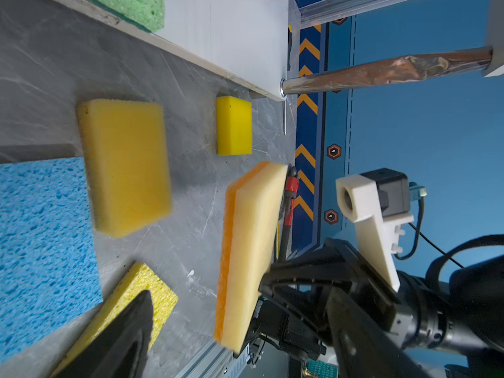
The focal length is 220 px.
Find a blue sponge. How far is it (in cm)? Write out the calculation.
Location: (11, 212)
Edge pixels: (4, 164), (28, 346)
Span in pixels = sqrt((28 - 4)^2 + (346 - 164)^2) = 184 px
Physical span ≈ 11.9 cm
Depth = focal length * physical span / span in pixels = 220 * 11.9 / 184 = 14.2 cm
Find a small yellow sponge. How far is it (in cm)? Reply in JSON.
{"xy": [233, 109], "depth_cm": 34.0}
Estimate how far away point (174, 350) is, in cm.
29.8
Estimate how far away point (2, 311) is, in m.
0.143
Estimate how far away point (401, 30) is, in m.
0.622
